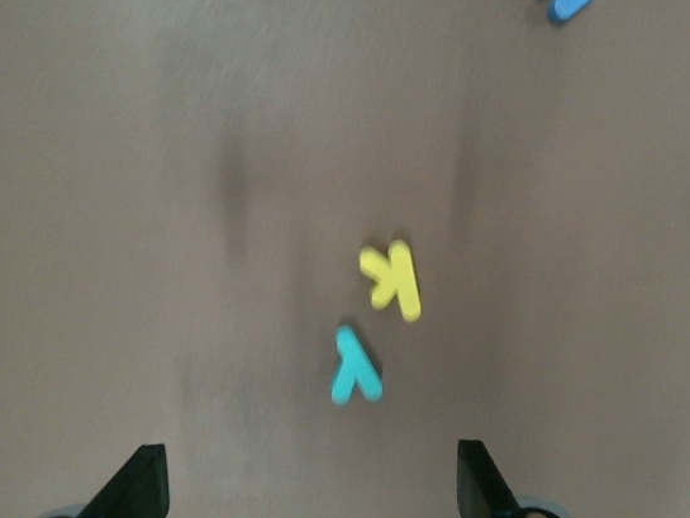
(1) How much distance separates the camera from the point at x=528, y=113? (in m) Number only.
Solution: 0.207
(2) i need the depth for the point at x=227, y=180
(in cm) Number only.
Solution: 20.3
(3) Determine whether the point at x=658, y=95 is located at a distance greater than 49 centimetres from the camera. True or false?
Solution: False
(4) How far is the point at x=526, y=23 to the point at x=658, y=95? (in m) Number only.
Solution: 0.068
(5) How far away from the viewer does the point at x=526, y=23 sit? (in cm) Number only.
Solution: 19.8
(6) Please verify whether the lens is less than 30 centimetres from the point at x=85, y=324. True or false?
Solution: True
